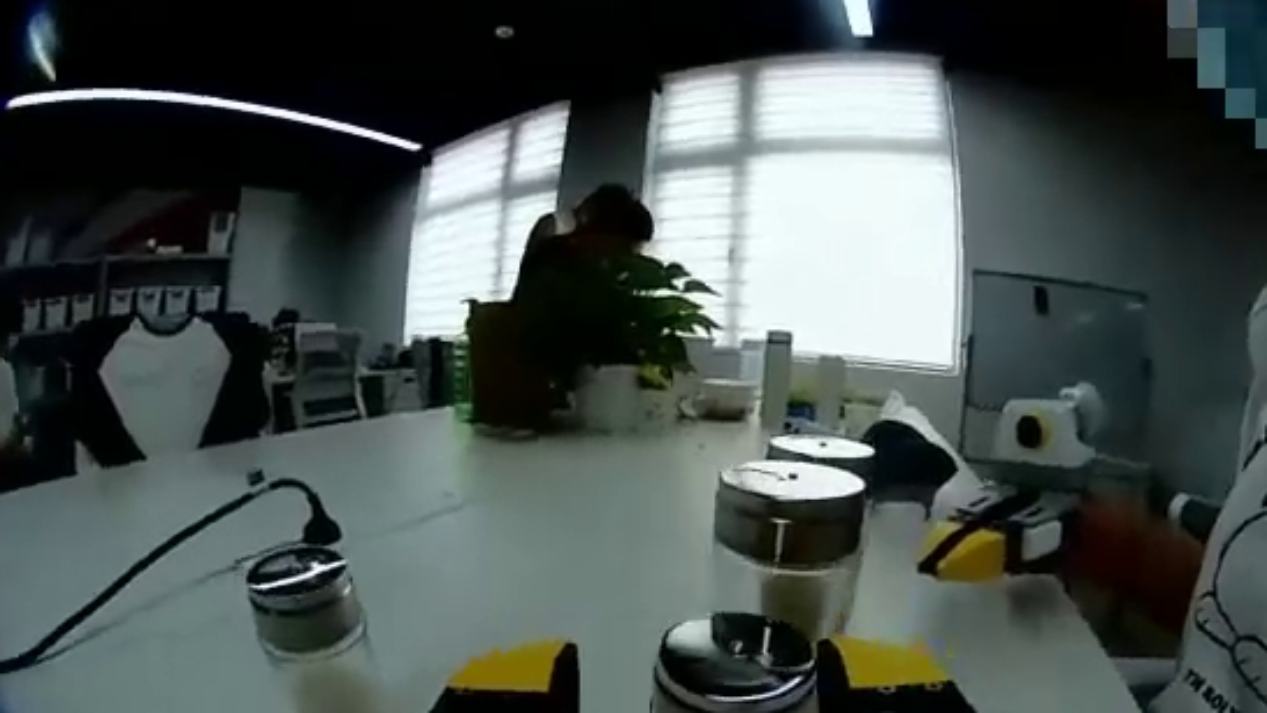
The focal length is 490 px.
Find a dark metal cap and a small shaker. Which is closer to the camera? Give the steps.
Dark metal cap: at (783, 514), depth ~ 15.7 cm
Small shaker: at (736, 672), depth ~ 10.9 cm
Compare the depths: 10.9 < 15.7
Answer: small shaker
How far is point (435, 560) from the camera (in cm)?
33.3
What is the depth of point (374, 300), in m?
3.65
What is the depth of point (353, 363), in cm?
229.9
